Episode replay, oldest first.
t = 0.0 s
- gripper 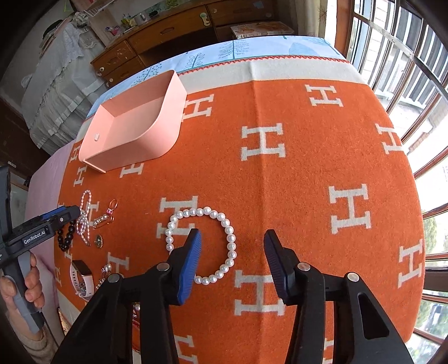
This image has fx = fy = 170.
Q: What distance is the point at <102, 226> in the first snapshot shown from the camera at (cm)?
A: 18.3
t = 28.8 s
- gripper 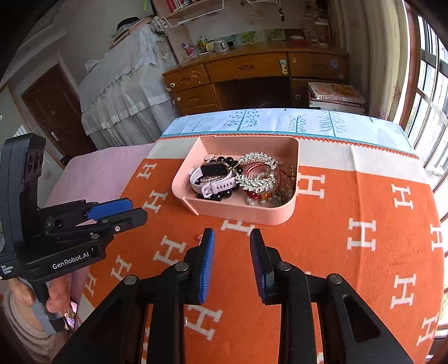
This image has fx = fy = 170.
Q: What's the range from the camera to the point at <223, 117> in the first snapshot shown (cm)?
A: 18.8
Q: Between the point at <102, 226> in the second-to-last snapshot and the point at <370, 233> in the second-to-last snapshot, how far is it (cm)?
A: 31.1
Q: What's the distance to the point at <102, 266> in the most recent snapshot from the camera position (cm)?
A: 24.9
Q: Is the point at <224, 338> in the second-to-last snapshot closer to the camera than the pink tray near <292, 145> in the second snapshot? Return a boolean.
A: true
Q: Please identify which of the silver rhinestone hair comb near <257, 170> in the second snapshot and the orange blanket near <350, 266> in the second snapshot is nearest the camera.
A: orange blanket
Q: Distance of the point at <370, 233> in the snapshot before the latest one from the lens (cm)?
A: 11.5
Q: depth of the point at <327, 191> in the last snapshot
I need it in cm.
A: 22.4
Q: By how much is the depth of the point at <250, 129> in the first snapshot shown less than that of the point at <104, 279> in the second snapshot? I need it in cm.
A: 5.6
